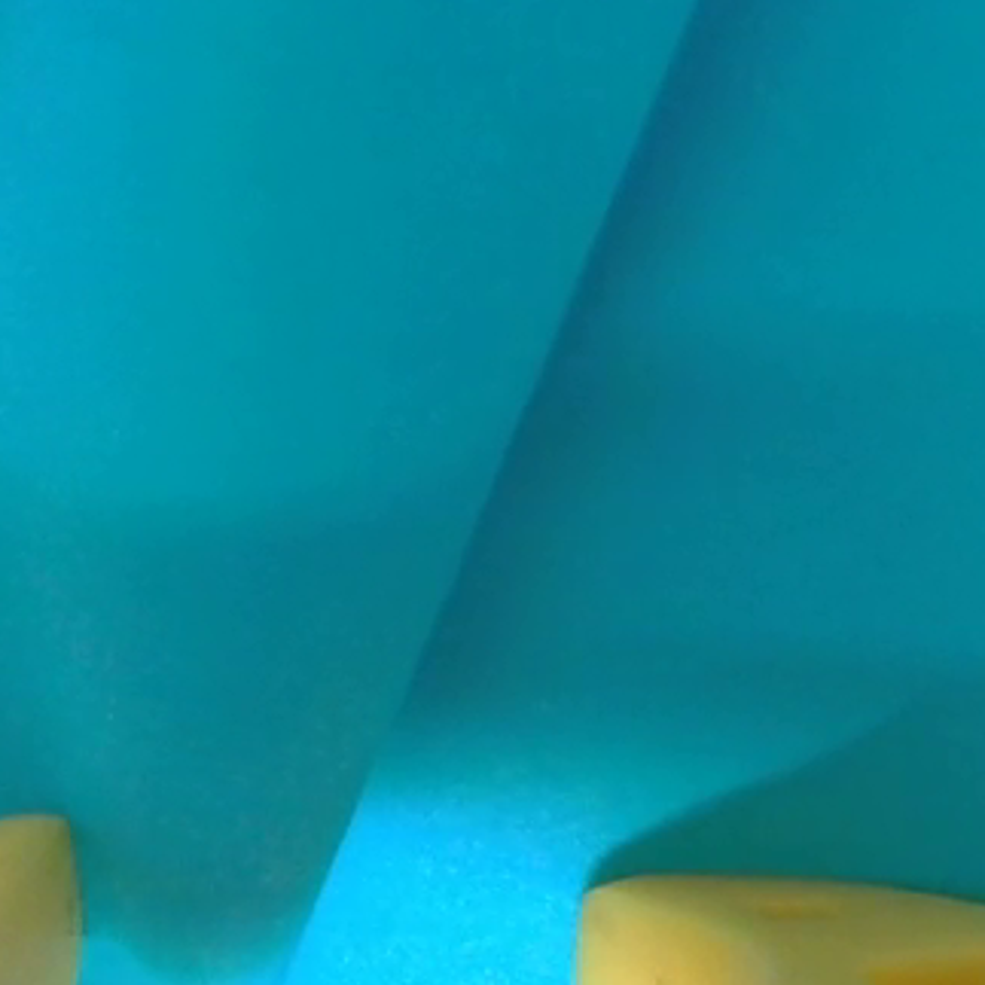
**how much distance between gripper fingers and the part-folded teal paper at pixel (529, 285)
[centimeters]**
I'd put it at 5.1 centimeters.

